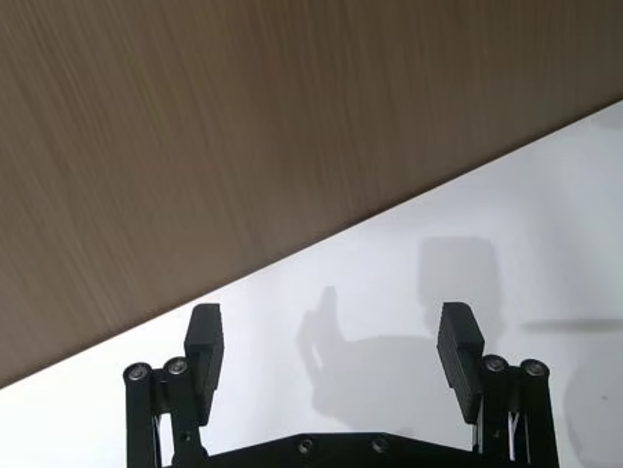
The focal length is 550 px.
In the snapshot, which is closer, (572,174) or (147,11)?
(147,11)

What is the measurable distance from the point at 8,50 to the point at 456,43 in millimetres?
304

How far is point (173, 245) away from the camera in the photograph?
0.376m

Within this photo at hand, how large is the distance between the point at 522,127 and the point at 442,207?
4.97 inches

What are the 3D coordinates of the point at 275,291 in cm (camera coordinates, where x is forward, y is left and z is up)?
(38.2, 2.5, -4.0)

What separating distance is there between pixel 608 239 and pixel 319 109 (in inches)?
8.37

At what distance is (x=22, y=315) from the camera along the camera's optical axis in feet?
1.144

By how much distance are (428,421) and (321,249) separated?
171mm

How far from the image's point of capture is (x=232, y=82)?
13.65 inches

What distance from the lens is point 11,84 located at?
0.292 meters

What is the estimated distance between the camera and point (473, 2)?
401 mm

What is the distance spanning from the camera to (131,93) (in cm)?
32.2

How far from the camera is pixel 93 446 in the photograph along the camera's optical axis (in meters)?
0.305

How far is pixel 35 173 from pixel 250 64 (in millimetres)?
147

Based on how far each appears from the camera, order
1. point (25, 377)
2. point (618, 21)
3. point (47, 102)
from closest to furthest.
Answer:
1. point (47, 102)
2. point (25, 377)
3. point (618, 21)

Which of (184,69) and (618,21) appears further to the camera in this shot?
(618,21)

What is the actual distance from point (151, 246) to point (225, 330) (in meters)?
0.076

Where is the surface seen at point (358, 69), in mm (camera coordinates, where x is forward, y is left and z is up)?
(383, -33, 117)

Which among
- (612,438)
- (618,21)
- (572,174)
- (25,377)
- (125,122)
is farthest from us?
(618,21)

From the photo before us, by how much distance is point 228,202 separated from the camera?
1.249ft

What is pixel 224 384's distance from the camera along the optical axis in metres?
0.322

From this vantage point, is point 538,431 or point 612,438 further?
point 612,438

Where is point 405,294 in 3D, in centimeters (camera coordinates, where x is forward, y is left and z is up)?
(35.2, -6.0, -3.9)
